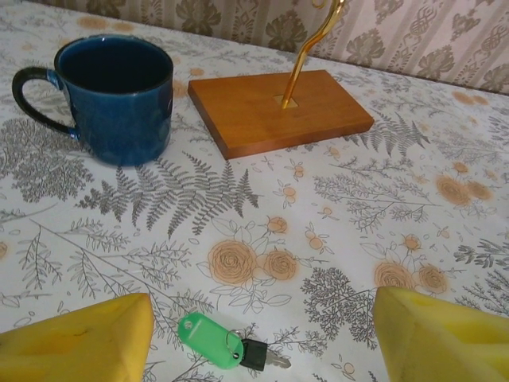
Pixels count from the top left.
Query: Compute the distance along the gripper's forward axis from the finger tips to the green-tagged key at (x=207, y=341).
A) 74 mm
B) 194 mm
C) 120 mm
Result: A
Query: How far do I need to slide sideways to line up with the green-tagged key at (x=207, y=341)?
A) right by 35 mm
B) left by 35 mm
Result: B
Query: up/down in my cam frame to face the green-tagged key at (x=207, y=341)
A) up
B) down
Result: B
